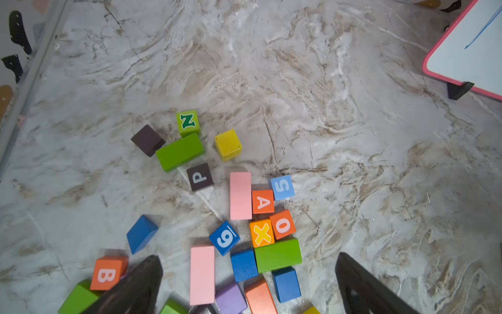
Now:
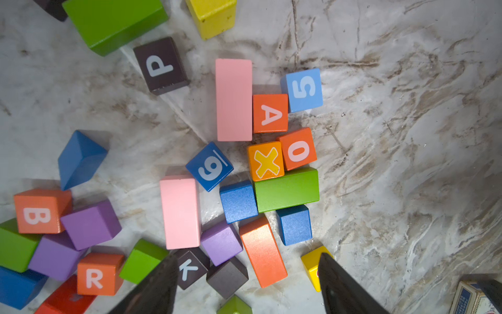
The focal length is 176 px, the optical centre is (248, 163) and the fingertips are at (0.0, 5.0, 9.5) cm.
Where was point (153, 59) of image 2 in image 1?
[196, 174]
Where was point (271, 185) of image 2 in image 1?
[266, 250]
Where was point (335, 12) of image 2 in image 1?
[295, 144]
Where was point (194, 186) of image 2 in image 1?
[213, 252]
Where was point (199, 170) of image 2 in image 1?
[217, 240]
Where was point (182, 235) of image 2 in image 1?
[202, 293]
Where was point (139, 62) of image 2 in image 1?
[188, 176]
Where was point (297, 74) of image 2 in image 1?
[277, 178]
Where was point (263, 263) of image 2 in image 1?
out of view
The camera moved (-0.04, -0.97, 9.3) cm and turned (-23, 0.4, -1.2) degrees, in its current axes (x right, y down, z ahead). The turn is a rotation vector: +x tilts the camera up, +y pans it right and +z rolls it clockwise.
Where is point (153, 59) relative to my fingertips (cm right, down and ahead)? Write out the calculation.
In image 1: (196, 174)
Lens distortion: small, but non-square pixels can throw off triangulation
Estimated depth: about 13.0 cm
Right of the camera: about -7.0 cm
Down from the camera: about -7.2 cm
From the fingertips = (right, down, depth) - fingertips = (-7.0, -7.2, 13.0) - (0.0, 5.0, 9.5) = (-7.0, -12.2, 3.5) cm
Is that point where the fingertips would close? no
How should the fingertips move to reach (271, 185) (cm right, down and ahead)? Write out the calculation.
In image 1: (266, 250)
Lens distortion: small, but non-square pixels can throw off triangulation
Estimated depth: about 15.7 cm
Right of the camera: about 2.0 cm
Down from the camera: about 1.8 cm
From the fingertips = (right, down, depth) - fingertips = (2.0, 1.8, 15.7) - (0.0, 5.0, 9.5) = (2.0, -3.2, 6.2) cm
Is that point where the fingertips would close? no
